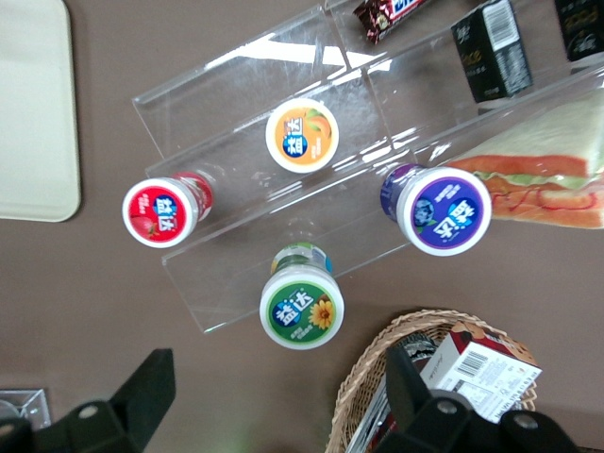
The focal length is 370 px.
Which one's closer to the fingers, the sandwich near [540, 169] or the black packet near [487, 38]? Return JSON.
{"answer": "sandwich"}
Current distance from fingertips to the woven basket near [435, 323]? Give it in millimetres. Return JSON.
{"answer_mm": 319}
